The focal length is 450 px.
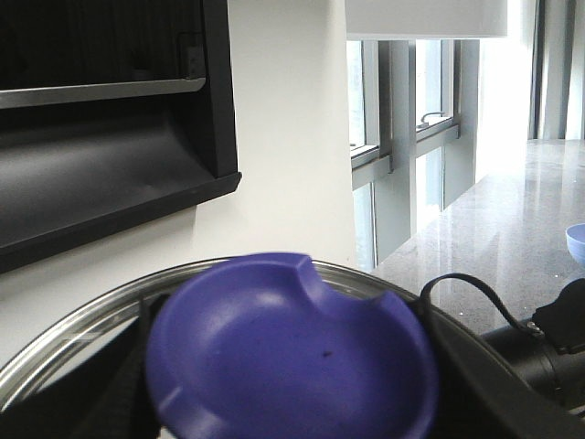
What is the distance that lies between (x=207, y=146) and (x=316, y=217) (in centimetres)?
35.1

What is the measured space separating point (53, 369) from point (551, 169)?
1945 mm

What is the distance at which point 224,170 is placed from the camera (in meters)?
0.503

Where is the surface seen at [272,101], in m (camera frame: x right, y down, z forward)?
(-0.030, -0.146, 0.662)

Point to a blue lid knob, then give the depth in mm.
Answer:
[292, 351], 91 mm

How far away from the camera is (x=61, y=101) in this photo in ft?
1.159

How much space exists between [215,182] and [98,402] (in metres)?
0.434

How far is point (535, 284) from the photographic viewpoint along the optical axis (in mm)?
879

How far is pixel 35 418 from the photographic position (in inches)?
2.43

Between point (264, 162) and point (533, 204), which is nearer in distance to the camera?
point (264, 162)

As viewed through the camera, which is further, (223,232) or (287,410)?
(223,232)

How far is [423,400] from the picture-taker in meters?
0.081

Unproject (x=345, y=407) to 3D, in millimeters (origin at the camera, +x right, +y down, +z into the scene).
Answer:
(10, 38, 83)

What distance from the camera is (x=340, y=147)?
83.8 centimetres

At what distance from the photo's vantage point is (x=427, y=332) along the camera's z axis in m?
0.090

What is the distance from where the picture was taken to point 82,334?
156mm

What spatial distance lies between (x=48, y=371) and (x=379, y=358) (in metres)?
0.115

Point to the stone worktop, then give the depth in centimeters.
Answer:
[494,238], 112.0 centimeters
